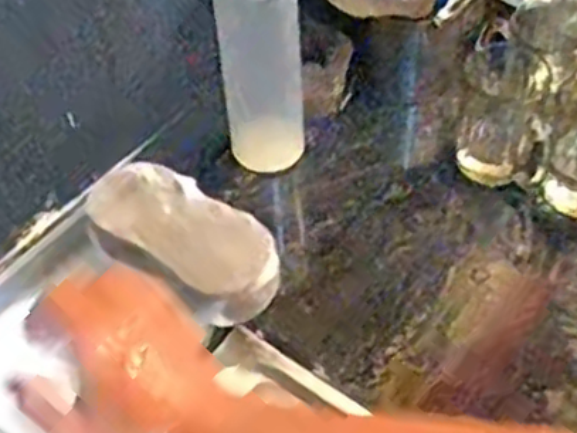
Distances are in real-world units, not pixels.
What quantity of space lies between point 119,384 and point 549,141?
44.5 centimetres

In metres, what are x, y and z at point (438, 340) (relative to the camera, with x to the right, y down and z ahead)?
(0.124, 0.102, 0.723)

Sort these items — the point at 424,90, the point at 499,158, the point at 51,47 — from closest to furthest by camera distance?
the point at 51,47
the point at 499,158
the point at 424,90

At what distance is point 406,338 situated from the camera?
72.6 centimetres

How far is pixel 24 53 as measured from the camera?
0.704 meters

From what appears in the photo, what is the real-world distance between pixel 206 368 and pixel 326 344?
0.721 ft

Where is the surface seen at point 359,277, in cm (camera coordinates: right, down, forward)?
(6.4, 5.5, 79.1)

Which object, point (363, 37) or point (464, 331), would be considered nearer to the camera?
point (464, 331)

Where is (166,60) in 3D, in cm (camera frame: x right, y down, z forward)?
(-10.5, -13.4, 76.9)

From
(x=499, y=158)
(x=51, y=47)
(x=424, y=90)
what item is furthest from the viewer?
(x=424, y=90)

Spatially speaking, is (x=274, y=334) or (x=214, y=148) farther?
(x=214, y=148)

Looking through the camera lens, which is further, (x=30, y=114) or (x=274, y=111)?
(x=274, y=111)

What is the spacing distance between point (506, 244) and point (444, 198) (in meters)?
0.073

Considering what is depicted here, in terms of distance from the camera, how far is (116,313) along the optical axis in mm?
529

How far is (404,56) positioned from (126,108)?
0.281 metres

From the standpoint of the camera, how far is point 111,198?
65.8 centimetres

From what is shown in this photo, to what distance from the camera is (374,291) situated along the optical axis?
76.2cm

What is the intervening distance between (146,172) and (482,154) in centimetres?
31.1

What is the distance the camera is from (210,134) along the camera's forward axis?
2.661ft

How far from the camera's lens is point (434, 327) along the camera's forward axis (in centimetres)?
73.1

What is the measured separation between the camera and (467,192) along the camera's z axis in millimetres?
824

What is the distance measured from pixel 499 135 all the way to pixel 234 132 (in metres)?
0.241

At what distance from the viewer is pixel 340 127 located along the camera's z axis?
2.936 ft
